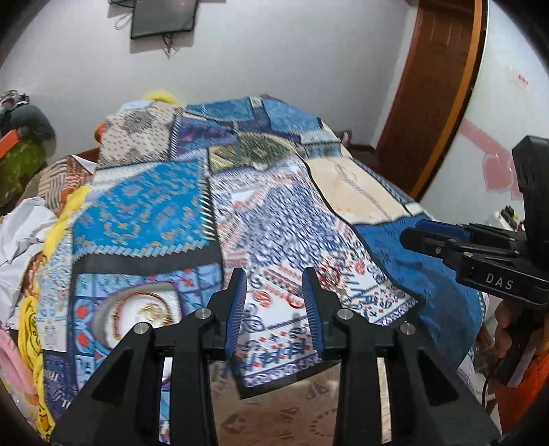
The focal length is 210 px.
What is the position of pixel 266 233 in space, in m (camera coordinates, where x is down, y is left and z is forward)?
(0.012, 0.009, 0.221)

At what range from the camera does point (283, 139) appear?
0.551 metres

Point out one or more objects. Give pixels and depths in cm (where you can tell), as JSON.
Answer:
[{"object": "blue patterned patchwork cloth", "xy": [171, 205], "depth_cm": 27.8}, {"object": "white plate", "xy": [137, 319]}, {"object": "wooden door", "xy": [432, 92], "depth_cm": 118.1}]

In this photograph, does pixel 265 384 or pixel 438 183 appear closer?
pixel 265 384

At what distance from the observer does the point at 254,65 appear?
116.1 cm

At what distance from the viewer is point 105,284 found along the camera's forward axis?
17.4 centimetres

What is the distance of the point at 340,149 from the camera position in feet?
2.035

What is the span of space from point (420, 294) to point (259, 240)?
17.8 cm

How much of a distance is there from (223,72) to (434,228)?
4.891 feet

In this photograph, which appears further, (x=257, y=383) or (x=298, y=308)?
(x=298, y=308)

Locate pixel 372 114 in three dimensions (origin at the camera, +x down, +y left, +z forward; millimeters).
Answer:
(-1116, -1015, 1819)

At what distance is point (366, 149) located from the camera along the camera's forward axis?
2.133 meters

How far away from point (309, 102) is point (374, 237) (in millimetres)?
1638

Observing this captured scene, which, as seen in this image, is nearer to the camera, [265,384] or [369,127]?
[265,384]

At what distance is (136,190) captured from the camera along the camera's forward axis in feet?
0.945

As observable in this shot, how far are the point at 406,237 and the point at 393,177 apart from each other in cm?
205.4

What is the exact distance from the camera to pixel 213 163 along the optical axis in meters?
0.418

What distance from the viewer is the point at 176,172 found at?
0.375 m
